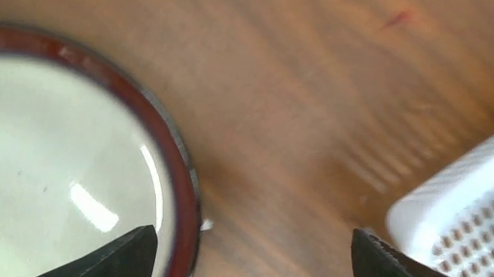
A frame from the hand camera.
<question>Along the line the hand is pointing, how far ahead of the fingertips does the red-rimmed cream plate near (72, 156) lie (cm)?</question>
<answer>7 cm</answer>
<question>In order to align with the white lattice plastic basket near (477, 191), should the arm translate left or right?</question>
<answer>right</answer>
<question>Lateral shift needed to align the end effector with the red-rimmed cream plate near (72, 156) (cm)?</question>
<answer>left: 11 cm</answer>
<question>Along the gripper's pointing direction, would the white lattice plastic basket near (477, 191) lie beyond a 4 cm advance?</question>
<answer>no</answer>
